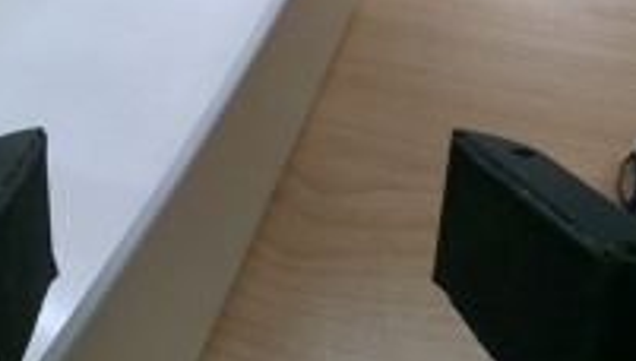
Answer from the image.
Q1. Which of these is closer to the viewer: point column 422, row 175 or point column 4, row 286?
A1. Point column 4, row 286 is closest.

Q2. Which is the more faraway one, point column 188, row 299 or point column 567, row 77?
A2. Point column 567, row 77.

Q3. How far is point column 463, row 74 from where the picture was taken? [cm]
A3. 25.4 centimeters, roughly.

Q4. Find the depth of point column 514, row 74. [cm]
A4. Depth: 25.3 centimeters.

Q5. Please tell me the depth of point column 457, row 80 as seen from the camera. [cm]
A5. Looks like 25.1 centimeters.

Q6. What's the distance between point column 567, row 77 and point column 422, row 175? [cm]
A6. approx 6.7 centimeters

